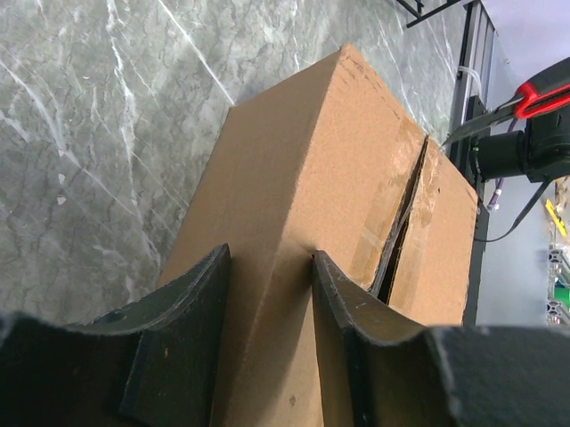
In this image, the depth of the spot at column 165, row 67 is roughly 213 mm.
In this image, the depth of the spot at column 207, row 180 is roughly 211 mm.
In this image, the depth of the spot at column 265, row 122 is roughly 181 mm.
In this image, the depth of the spot at column 369, row 252 is roughly 168 mm.
In this image, the depth of the spot at column 380, row 92 is roughly 173 mm.
In this image, the depth of the spot at column 176, row 230 is roughly 212 mm.
